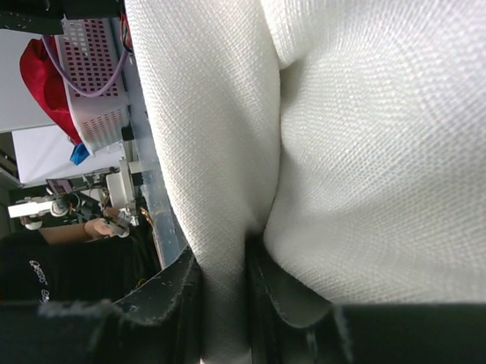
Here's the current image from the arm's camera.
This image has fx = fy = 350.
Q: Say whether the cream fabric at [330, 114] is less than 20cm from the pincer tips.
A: yes
